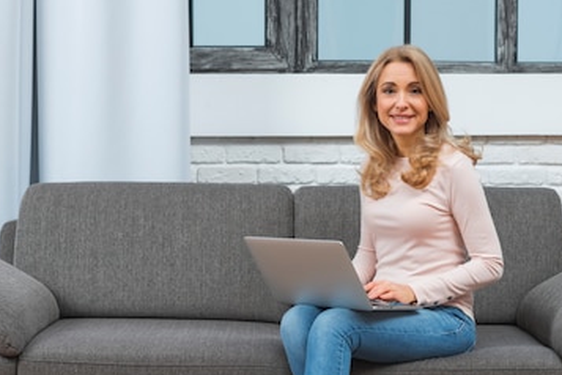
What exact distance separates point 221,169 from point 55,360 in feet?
4.02

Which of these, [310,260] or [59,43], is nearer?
[310,260]

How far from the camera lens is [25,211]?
321cm

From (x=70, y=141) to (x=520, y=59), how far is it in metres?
1.45

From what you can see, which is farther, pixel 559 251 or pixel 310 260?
pixel 559 251

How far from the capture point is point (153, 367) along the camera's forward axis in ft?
8.51

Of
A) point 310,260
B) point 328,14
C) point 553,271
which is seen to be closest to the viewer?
point 310,260

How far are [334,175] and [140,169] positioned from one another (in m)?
0.61

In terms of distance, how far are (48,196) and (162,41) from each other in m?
0.61

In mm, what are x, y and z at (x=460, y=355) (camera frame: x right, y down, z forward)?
(403, 377, 2622)

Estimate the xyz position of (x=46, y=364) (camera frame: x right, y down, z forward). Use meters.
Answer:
(-0.52, 0.39, 2.60)

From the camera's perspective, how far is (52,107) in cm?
352

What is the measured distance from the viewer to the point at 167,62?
3507 mm

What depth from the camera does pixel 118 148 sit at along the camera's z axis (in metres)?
3.52

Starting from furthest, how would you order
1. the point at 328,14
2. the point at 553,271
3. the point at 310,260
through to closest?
1. the point at 328,14
2. the point at 553,271
3. the point at 310,260

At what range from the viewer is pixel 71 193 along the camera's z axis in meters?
3.23

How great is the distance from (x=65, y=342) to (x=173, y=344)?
0.24m

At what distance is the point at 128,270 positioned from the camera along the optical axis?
3.13 meters

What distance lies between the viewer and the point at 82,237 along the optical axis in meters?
3.17

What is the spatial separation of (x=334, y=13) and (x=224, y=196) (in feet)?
2.89

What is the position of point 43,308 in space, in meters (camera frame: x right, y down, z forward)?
(-0.58, 0.30, 2.90)

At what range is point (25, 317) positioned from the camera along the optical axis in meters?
2.71

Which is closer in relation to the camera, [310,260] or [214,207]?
[310,260]
